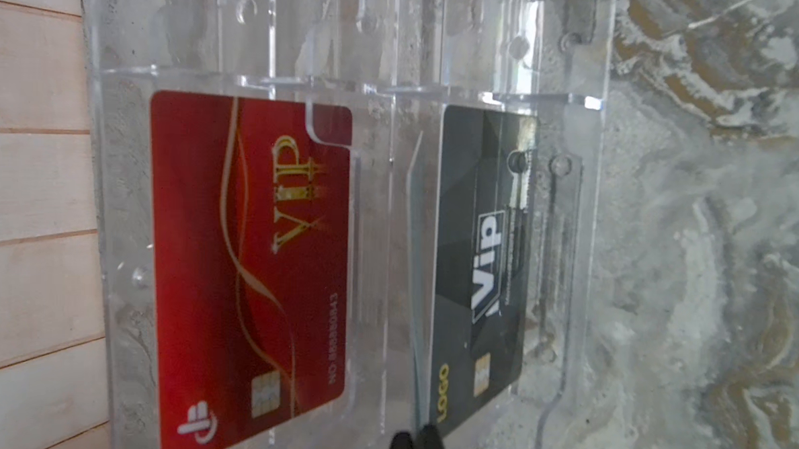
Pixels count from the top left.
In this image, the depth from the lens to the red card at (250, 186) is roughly 10.9 cm.
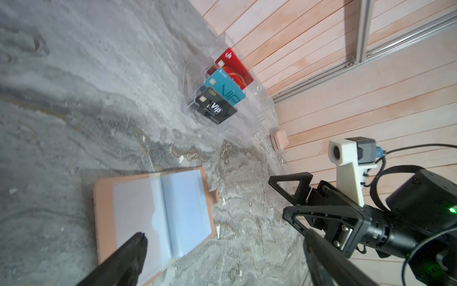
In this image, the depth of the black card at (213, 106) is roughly 29.7 cm.
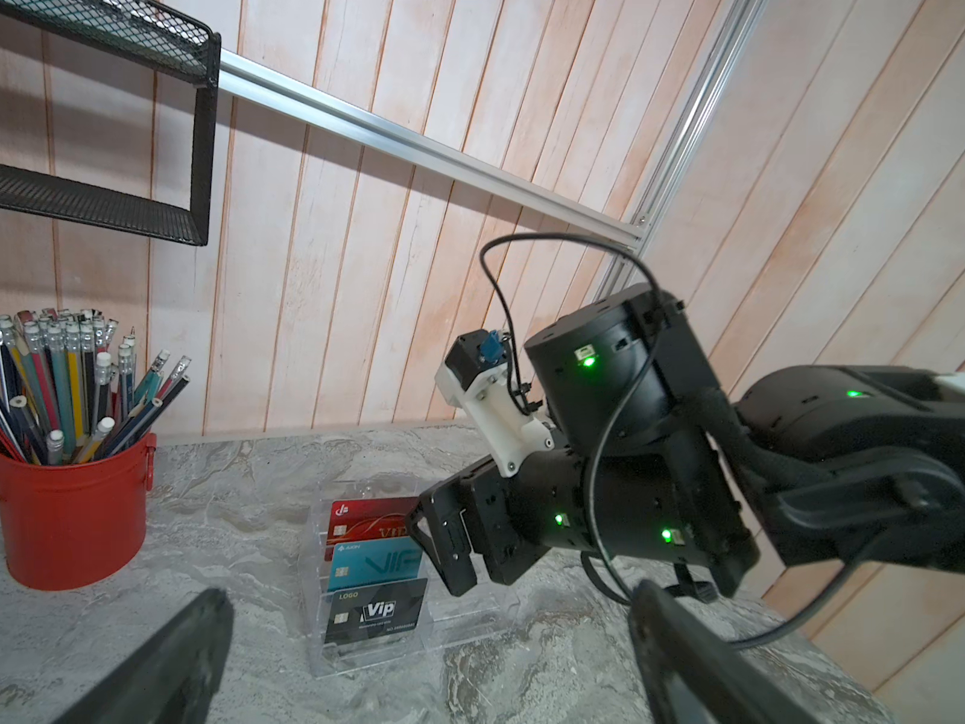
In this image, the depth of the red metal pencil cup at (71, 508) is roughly 28.4 cm.
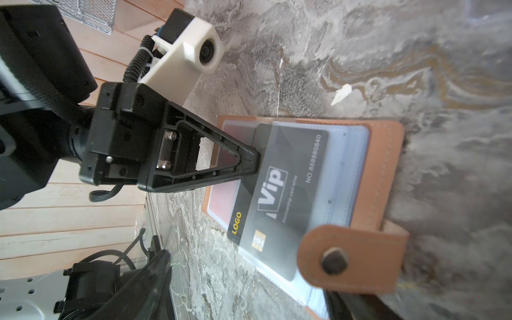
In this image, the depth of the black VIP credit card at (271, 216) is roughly 12.3 cm.
